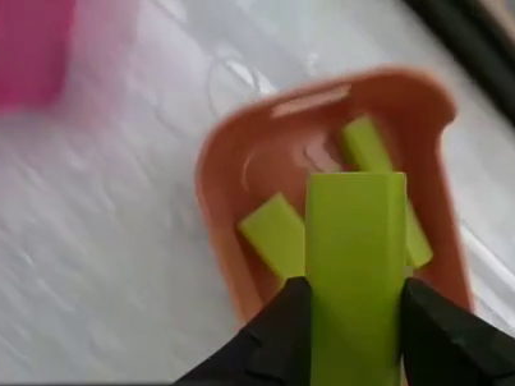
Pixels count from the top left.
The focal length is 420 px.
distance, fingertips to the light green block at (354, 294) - 1.5 cm
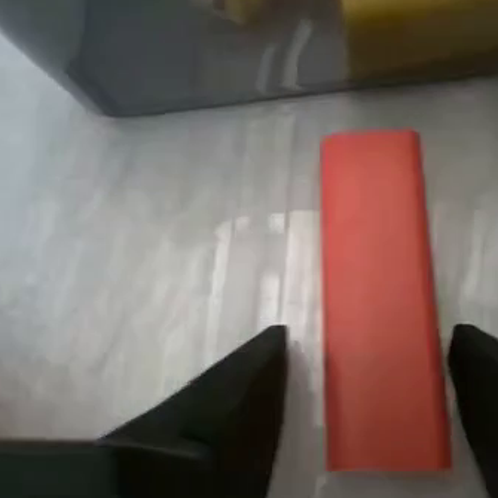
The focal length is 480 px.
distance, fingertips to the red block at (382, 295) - 2.0 cm
